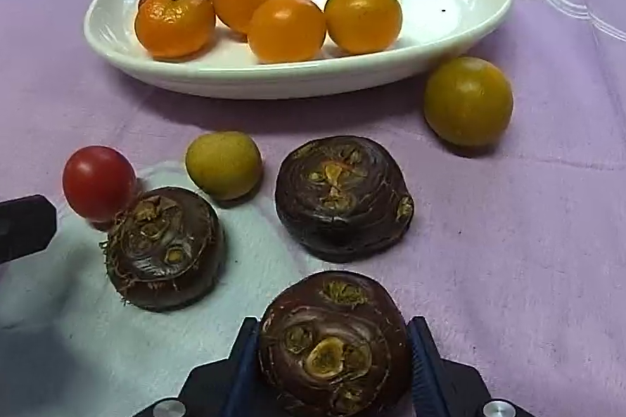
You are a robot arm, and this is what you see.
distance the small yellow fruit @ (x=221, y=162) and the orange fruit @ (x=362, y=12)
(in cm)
9.5 centimeters
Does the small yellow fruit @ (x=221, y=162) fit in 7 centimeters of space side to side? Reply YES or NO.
YES
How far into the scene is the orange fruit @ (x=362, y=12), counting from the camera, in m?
0.179 meters
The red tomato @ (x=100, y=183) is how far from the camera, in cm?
14.1 centimeters
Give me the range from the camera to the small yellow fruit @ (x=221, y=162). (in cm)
14.6 centimeters
